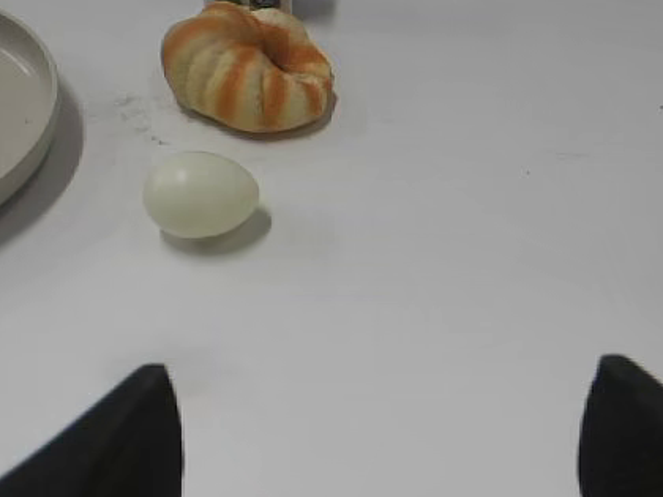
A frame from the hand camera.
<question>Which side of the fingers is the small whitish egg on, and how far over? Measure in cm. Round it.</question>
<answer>left by 9</answer>
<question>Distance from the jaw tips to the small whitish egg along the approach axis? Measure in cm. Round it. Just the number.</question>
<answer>28</answer>
